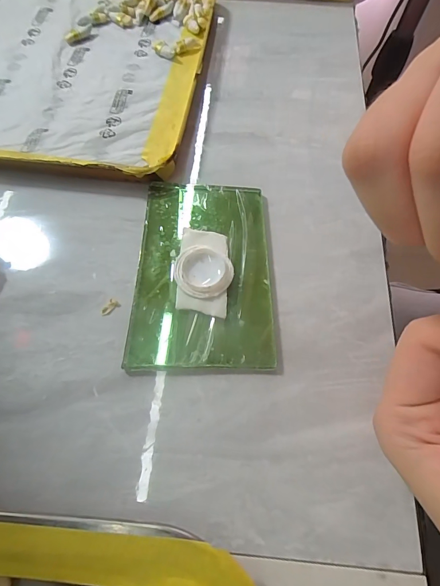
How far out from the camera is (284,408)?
14.9cm

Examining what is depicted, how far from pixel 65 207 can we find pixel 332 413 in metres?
0.176

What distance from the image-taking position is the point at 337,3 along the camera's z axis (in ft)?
0.905

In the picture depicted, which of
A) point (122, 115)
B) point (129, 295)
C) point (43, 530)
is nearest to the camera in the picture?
point (43, 530)

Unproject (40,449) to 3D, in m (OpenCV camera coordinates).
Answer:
(-0.074, 0.065, 0.141)

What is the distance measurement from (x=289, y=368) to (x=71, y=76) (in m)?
0.240

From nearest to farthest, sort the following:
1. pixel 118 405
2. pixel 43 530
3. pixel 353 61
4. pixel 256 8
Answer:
1. pixel 43 530
2. pixel 118 405
3. pixel 353 61
4. pixel 256 8

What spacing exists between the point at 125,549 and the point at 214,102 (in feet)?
0.803

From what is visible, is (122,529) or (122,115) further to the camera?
(122,115)

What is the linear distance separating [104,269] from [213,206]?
0.222 ft

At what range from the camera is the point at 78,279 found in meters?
0.173

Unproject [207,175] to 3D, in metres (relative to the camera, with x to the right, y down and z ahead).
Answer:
(-0.007, -0.071, 0.203)

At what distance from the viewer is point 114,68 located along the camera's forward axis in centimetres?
23.6

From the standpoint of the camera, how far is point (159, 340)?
15.6 centimetres

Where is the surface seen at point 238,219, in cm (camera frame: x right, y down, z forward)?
(1.0, -4.0, 18.3)

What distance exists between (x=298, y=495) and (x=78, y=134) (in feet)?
0.741

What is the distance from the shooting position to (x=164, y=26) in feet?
0.848

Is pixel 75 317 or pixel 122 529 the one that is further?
pixel 75 317

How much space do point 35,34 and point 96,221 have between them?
18.1cm

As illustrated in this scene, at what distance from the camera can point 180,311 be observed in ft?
0.525

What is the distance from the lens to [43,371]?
154mm

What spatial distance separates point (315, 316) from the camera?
16.7cm

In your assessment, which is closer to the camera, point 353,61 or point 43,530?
point 43,530
